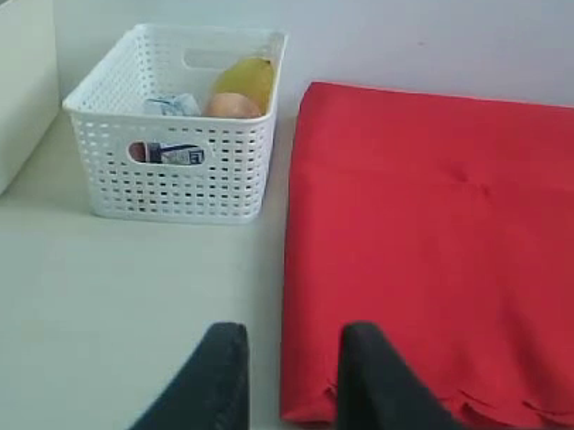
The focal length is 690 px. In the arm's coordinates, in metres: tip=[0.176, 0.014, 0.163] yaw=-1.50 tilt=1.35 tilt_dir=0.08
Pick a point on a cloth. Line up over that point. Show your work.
Cloth: at (505, 251)
Going straight down, the gripper lands: below the image
Offset right in the image ≈ 0.152 m
Offset up in the image ≈ 0.293 m
Image right, in the arm's axes = (cos(yaw), sin(yaw)) = (cos(-1.50), sin(-1.50)) = (0.071, -0.997)
Image up, in the arm's axes = (-sin(yaw), cos(yaw)) = (0.997, 0.071)
Move = offset right * image right + offset up * image up = 0.152 * (0.071, -0.997) + 0.293 * (0.997, 0.071) = (0.303, -0.131) m
Goal = tip + move = (0.176, 0.014) + (0.303, -0.131) = (0.479, -0.117) m
Distance to move = sqrt(0.303^2 + (-0.131)^2) = 0.330 m
Lined up already (within 0.02 m)? 0.330 >= 0.02, so no
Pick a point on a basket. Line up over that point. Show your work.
Basket: at (181, 150)
Going straight down, the gripper lands: below the image
Offset right in the image ≈ -0.073 m
Offset up in the image ≈ 0.337 m
Image right, in the arm's axes = (cos(yaw), sin(yaw)) = (cos(-1.50), sin(-1.50)) = (0.071, -0.997)
Image up, in the arm's axes = (-sin(yaw), cos(yaw)) = (0.997, 0.071)
Move = offset right * image right + offset up * image up = -0.073 * (0.071, -0.997) + 0.337 * (0.997, 0.071) = (0.331, 0.097) m
Goal = tip + move = (0.176, 0.014) + (0.331, 0.097) = (0.507, 0.111) m
Distance to move = sqrt(0.331^2 + 0.097^2) = 0.345 m
Lined up already (within 0.02 m)? 0.345 >= 0.02, so no
